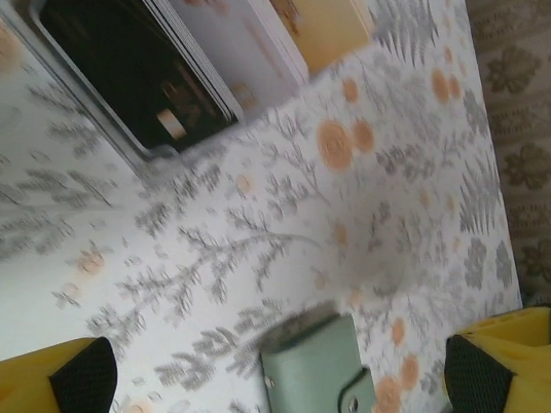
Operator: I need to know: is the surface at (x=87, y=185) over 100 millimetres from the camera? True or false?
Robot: True.
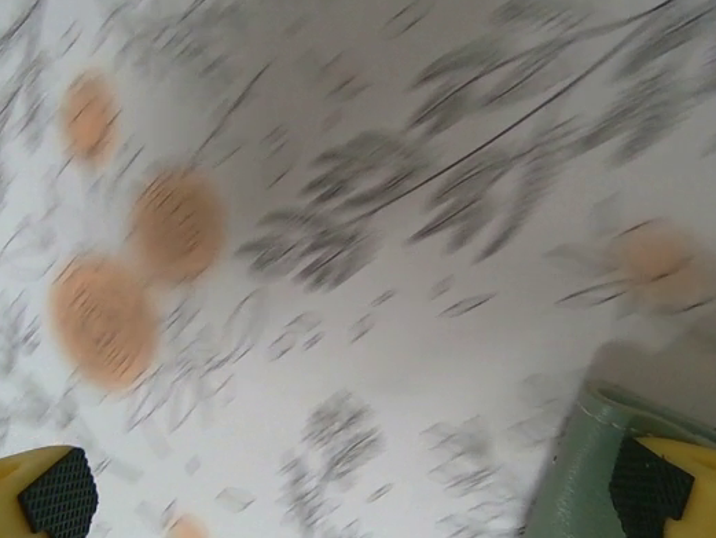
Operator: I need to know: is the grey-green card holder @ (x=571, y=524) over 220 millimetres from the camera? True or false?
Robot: False.
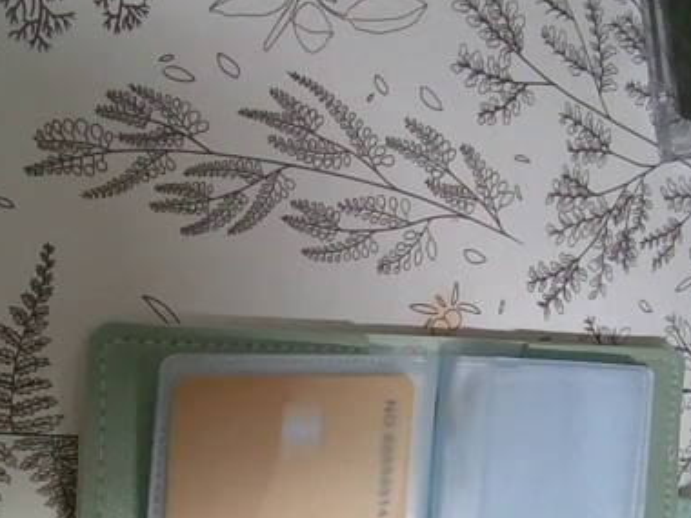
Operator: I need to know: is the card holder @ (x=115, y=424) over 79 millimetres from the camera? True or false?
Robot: True.
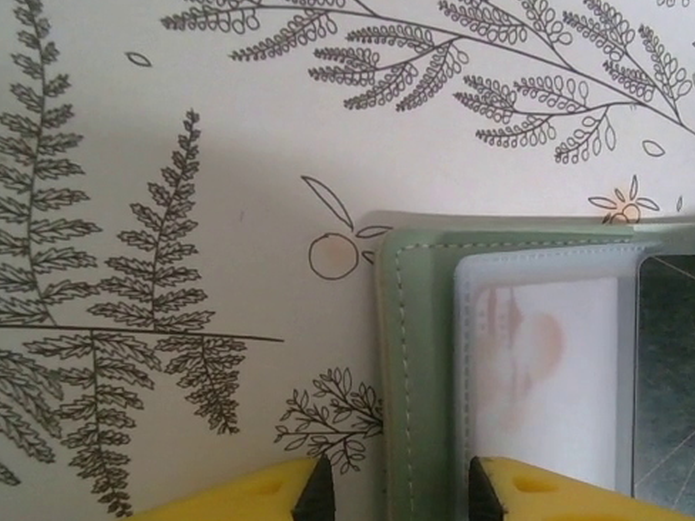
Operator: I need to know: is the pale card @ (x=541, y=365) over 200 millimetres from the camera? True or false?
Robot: False.
